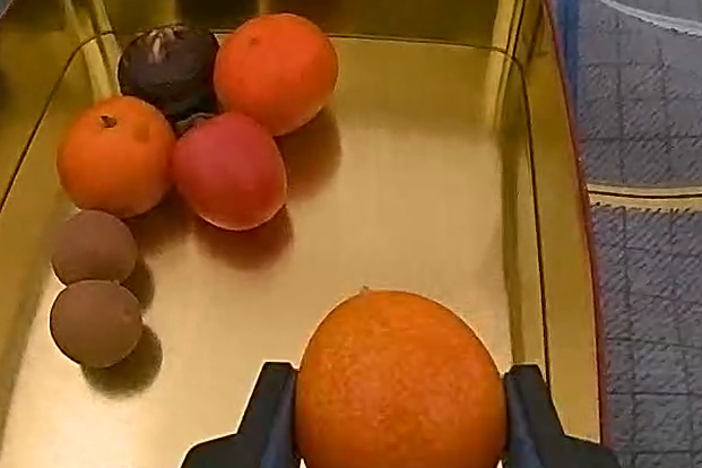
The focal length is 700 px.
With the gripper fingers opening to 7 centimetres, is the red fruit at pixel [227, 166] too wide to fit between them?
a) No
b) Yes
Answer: a
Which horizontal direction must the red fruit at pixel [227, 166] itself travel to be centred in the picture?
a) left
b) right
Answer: b
